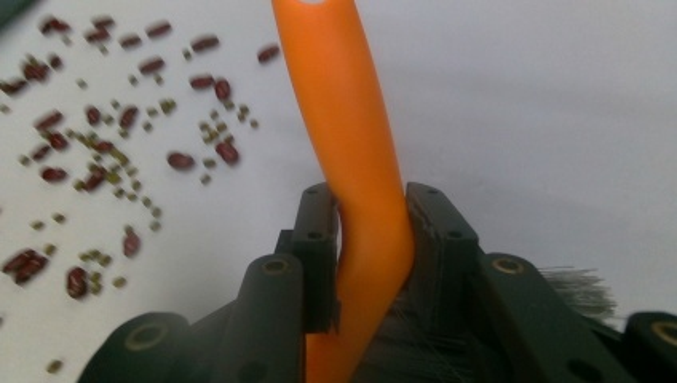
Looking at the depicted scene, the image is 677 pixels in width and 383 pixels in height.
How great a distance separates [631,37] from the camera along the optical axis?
16.9cm

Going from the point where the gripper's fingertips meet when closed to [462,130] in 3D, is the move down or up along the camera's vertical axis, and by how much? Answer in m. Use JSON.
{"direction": "up", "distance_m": 0.035}

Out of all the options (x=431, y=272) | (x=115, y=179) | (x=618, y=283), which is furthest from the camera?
(x=115, y=179)

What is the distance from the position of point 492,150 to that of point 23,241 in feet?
0.79

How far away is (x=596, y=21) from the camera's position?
17.7 cm

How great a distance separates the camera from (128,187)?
0.18m

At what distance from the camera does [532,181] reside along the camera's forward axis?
14.7cm

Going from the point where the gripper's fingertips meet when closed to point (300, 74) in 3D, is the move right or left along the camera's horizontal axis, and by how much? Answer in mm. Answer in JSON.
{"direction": "left", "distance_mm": 18}

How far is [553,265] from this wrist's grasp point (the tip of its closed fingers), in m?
0.08

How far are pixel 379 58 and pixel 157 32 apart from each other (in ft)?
0.51

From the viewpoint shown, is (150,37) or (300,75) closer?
(300,75)

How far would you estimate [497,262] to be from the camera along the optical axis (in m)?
0.07

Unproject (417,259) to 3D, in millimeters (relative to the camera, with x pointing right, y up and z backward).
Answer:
(21, -18, -90)

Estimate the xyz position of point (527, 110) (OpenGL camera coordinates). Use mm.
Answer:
(89, 38, -162)

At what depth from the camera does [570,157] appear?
0.488ft

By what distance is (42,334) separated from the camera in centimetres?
15.5

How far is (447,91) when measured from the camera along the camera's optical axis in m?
0.17

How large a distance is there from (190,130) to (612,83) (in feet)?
0.70

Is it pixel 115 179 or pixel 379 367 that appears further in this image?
pixel 115 179

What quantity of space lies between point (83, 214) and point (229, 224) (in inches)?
3.31

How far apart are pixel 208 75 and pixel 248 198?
0.09 m

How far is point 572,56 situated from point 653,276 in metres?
0.11

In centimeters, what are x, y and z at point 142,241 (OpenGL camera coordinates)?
(-9.4, -2.5, -16.7)

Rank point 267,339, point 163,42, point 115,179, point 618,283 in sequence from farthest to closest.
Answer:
point 163,42
point 115,179
point 618,283
point 267,339

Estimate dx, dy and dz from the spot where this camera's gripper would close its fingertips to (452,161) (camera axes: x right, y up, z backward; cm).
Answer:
(4.3, 2.0, -4.5)

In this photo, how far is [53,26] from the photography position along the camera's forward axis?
261 millimetres

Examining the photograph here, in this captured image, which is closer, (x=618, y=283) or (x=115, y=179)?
(x=618, y=283)
